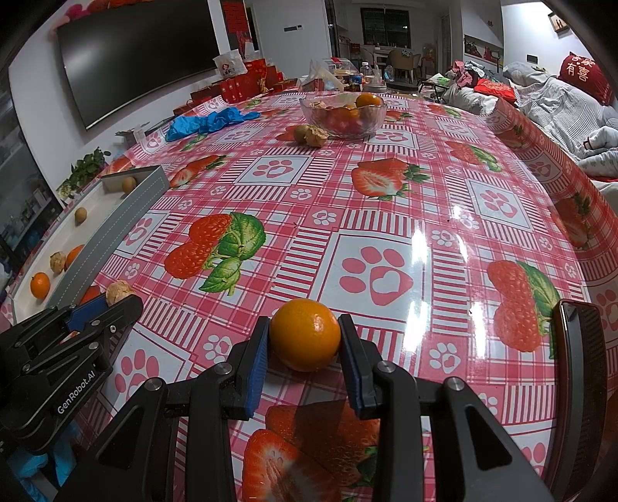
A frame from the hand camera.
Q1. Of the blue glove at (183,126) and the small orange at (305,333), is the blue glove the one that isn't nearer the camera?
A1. Yes

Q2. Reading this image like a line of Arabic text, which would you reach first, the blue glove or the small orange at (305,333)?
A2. The small orange

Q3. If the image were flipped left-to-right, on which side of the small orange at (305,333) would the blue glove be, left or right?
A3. Right

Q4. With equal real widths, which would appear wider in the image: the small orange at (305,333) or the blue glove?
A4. The small orange

